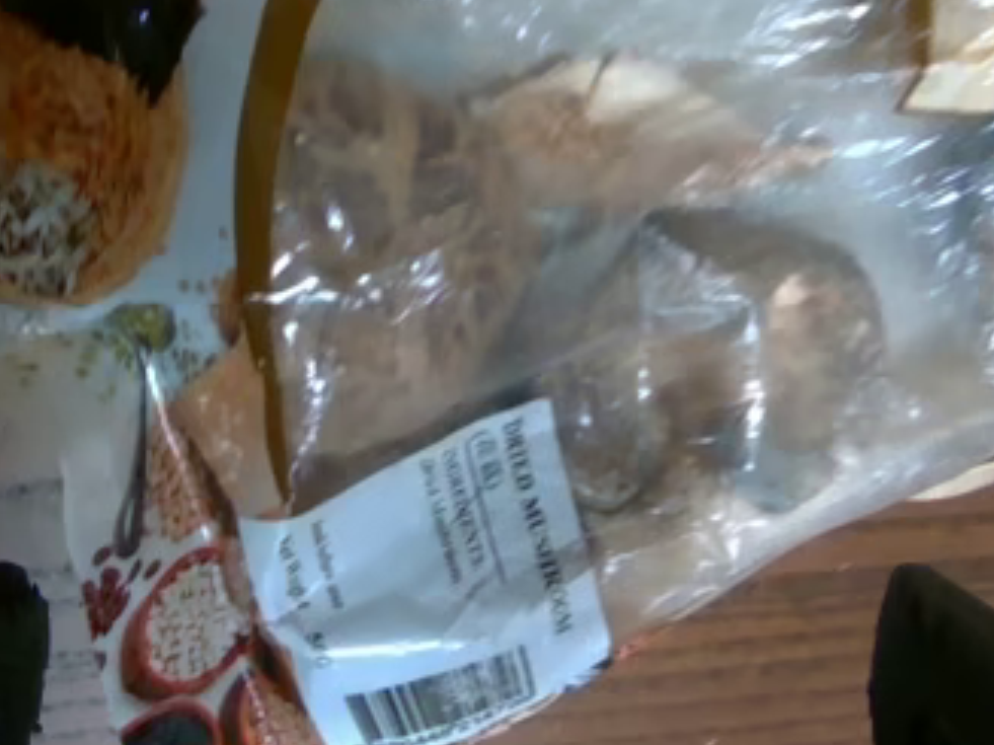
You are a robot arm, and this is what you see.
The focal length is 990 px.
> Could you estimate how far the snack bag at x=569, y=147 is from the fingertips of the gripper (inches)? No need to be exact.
2
